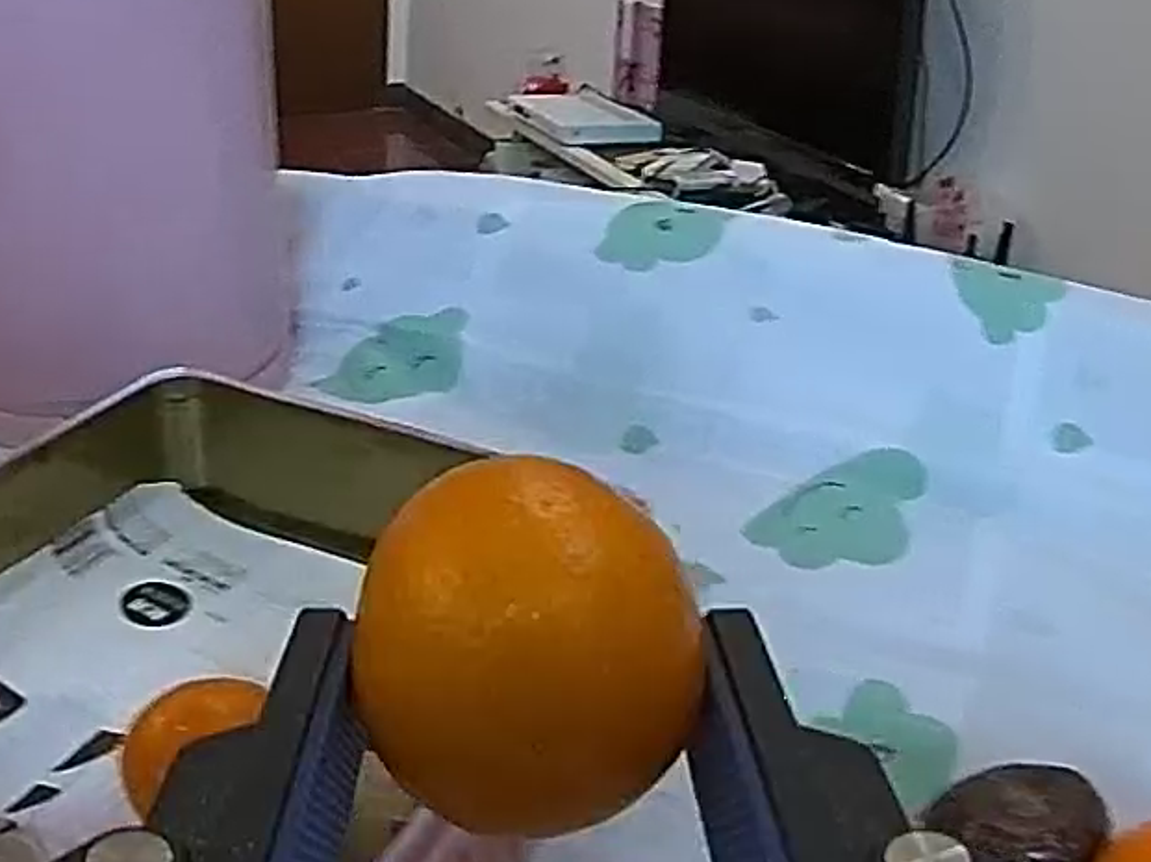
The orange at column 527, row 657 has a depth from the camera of 0.10 m.
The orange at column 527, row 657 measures 0.03 m across.
